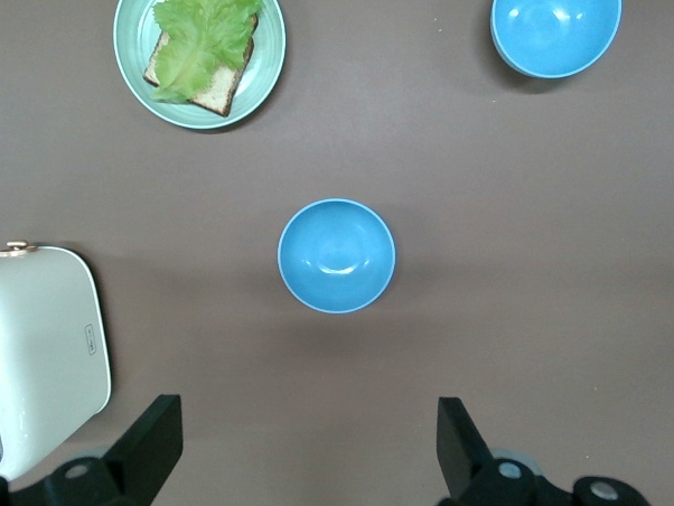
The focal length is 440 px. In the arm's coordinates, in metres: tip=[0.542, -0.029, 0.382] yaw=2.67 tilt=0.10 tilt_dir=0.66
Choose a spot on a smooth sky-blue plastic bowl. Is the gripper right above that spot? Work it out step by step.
Smooth sky-blue plastic bowl: at (337, 247)
Spot straight below the gripper: (344, 238)
Offset right in the image ~ -0.008 m
Offset up in the image ~ -0.012 m
Image right, in the arm's axes = (cos(yaw), sin(yaw)) = (cos(2.67), sin(2.67)) = (-0.891, 0.454)
Image up, in the arm's axes = (-sin(yaw), cos(yaw)) = (-0.454, -0.891)
Move = offset right * image right + offset up * image up = -0.008 * (-0.891, 0.454) + (-0.012) * (-0.454, -0.891) = (0.013, 0.007) m
Goal = tip + move = (0.542, -0.029) + (0.013, 0.007) = (0.555, -0.022) m
Length of the move = sqrt(0.013**2 + 0.007**2) = 0.015 m
Lined up (within 0.02 m)? 0.015 < 0.02, so yes
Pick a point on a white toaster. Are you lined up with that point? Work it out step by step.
White toaster: at (43, 382)
Spot straight below the gripper: (344, 238)
Offset right in the image ~ -0.317 m
Offset up in the image ~ -0.131 m
Image right, in the arm's axes = (cos(yaw), sin(yaw)) = (cos(2.67), sin(2.67)) = (-0.891, 0.454)
Image up, in the arm's axes = (-sin(yaw), cos(yaw)) = (-0.454, -0.891)
Move = offset right * image right + offset up * image up = -0.317 * (-0.891, 0.454) + (-0.131) * (-0.454, -0.891) = (0.342, -0.027) m
Goal = tip + move = (0.542, -0.029) + (0.342, -0.027) = (0.884, -0.056) m
Length of the move = sqrt(0.342**2 + (-0.027)**2) = 0.343 m
Lined up (within 0.02 m)? 0.343 >= 0.02, so no
